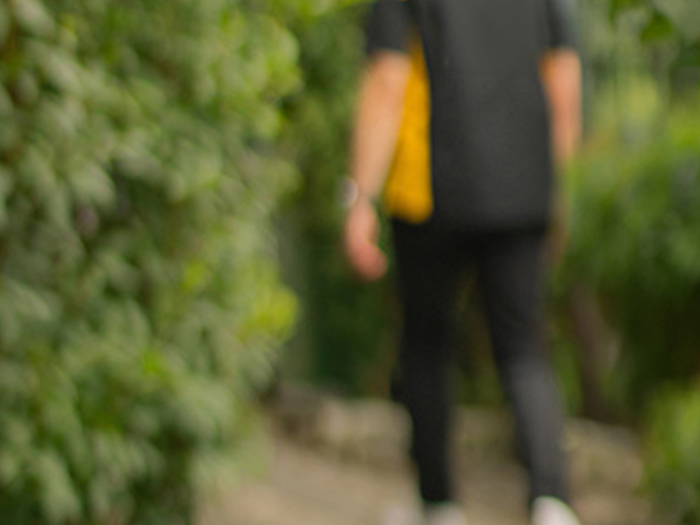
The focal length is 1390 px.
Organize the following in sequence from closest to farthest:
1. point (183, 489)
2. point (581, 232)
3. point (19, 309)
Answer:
1. point (19, 309)
2. point (183, 489)
3. point (581, 232)

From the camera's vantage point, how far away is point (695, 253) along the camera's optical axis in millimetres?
4481

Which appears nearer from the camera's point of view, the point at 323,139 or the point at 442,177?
the point at 442,177

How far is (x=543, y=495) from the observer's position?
133 inches

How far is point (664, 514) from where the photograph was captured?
4113 millimetres

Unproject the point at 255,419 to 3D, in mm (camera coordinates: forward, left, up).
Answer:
(2868, 194, -325)

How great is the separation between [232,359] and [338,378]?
364 cm

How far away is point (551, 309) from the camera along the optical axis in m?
5.53

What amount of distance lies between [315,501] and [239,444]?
1.77 m

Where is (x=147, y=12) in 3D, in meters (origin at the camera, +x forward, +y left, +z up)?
(2.48, 0.35, 0.44)

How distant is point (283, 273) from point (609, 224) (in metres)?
1.72

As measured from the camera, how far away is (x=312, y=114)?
575 centimetres

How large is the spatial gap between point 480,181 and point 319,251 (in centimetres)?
278

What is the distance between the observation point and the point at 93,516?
2432mm

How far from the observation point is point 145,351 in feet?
7.92

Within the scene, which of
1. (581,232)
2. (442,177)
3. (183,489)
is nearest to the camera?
(183,489)

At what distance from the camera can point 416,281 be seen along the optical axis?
3642 millimetres

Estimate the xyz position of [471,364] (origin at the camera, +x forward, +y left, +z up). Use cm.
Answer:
(577, -51, -43)

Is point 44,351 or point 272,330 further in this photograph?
point 272,330

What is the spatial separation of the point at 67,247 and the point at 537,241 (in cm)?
158

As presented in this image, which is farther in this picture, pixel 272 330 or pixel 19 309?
pixel 272 330

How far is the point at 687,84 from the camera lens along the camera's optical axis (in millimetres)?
5052

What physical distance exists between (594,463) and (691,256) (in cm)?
80
